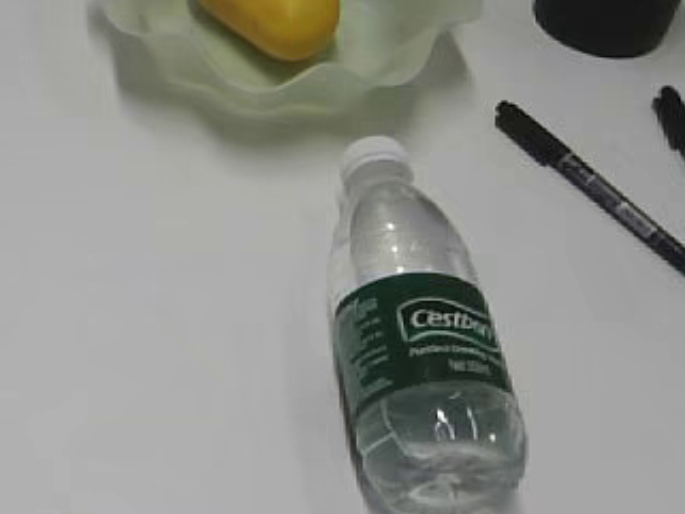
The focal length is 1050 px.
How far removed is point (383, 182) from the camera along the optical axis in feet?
1.493

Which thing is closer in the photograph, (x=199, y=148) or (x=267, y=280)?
(x=267, y=280)

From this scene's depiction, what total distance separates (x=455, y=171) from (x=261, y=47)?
0.400ft

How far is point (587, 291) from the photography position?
0.492 meters

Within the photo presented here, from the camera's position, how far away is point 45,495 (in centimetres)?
37.4

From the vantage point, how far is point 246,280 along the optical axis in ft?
1.524

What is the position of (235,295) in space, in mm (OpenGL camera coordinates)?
(-47, -17, -458)

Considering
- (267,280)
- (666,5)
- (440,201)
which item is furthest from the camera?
(666,5)

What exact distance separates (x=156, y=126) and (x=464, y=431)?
0.796 feet

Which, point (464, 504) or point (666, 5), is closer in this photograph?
point (464, 504)

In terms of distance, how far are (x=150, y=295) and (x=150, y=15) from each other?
194 mm

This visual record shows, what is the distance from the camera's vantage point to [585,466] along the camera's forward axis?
0.424 m

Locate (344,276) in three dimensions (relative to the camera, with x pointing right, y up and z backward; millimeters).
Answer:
(1, -8, -425)

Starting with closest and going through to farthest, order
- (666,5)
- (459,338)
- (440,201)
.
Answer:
(459,338) → (440,201) → (666,5)

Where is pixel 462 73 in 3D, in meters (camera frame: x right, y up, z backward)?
(0.064, 0.100, -0.596)

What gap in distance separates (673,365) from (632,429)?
43 millimetres

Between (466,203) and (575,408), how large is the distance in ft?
0.406

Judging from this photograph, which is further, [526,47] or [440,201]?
[526,47]

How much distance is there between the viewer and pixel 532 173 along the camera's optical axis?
0.545m

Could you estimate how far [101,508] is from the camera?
0.375 metres

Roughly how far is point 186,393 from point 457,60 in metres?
0.279

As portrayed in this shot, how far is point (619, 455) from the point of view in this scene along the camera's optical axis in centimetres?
43.0

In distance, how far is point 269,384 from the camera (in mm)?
426
